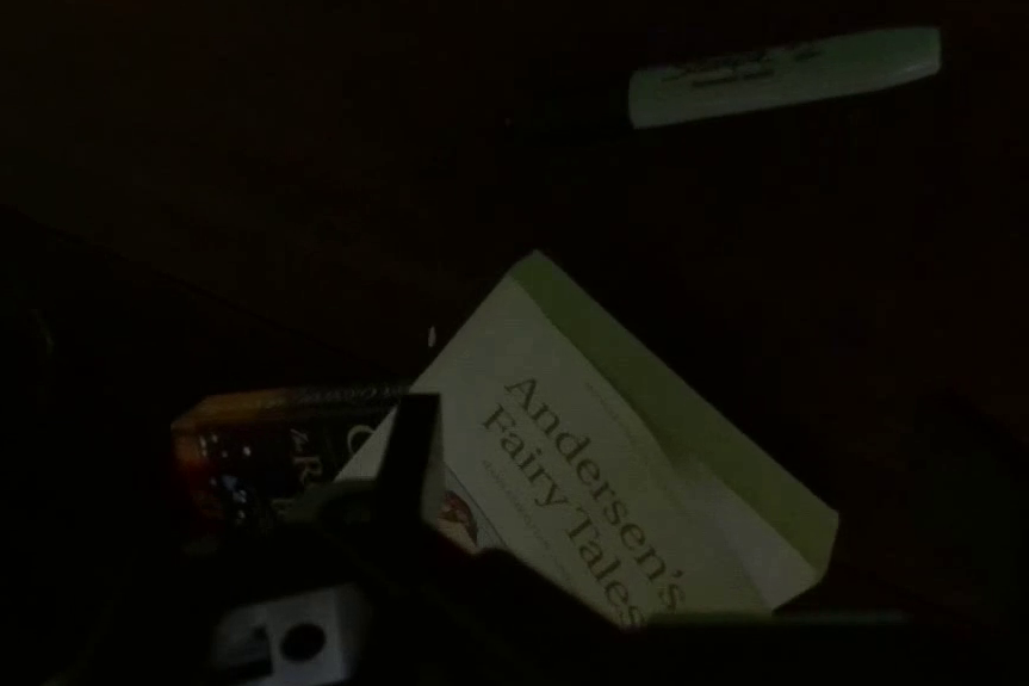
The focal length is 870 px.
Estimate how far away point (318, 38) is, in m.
0.350
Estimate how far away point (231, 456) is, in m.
0.401
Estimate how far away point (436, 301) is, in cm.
35.6
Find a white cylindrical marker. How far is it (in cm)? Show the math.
Pixel: (783, 78)
Opposite edges: (526, 119), (940, 49)
Apparent size = sqrt((940 - 526)^2 + (119 - 49)^2) = 420 px
Physical size: about 13.2 cm
Depth = focal length * physical size / apparent size = 870 * 13.2 / 420 = 27.3 cm
